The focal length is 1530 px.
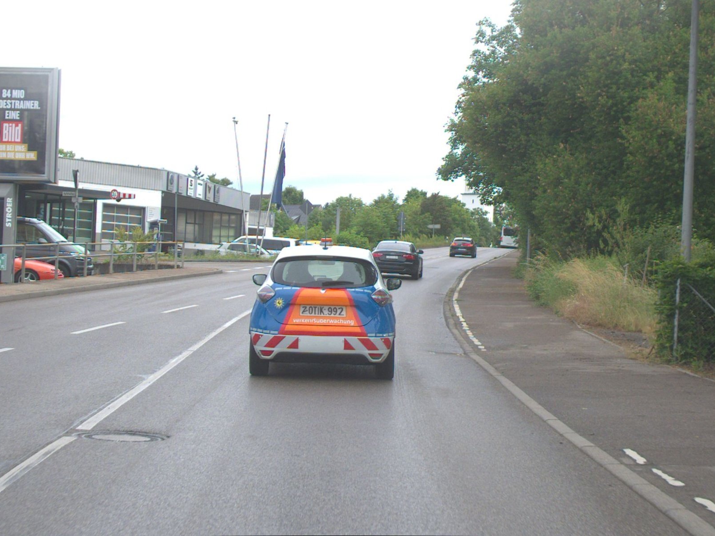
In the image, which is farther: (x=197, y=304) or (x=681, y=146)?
(x=681, y=146)

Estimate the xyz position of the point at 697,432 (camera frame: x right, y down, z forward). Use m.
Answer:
(2.84, 1.37, 12.84)

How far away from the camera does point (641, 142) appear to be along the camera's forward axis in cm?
3896

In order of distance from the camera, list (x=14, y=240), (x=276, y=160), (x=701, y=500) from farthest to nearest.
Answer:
(x=276, y=160) → (x=14, y=240) → (x=701, y=500)

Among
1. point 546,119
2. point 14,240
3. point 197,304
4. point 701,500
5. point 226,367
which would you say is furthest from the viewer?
point 546,119

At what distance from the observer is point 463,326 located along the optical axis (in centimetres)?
2885

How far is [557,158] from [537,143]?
1226 mm

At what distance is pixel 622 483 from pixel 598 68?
33.6m

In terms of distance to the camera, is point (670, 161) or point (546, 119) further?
point (546, 119)

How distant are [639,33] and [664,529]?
3447 centimetres

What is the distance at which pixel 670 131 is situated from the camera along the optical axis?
3888cm

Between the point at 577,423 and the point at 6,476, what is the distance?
575 centimetres

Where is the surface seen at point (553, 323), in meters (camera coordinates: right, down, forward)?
(3.79, 1.06, 29.61)

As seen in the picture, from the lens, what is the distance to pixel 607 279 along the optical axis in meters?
31.5

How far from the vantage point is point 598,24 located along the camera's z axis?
139 ft

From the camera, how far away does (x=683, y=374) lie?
745 inches

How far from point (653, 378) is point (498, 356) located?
156 inches

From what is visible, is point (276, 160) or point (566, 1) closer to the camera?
point (566, 1)

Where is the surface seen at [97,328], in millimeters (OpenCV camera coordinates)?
(-4006, 919, 23522)

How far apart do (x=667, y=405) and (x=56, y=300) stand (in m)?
16.9

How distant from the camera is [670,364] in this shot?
20.6 meters

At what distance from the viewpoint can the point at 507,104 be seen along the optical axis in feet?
148

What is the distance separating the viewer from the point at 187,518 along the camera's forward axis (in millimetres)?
8392
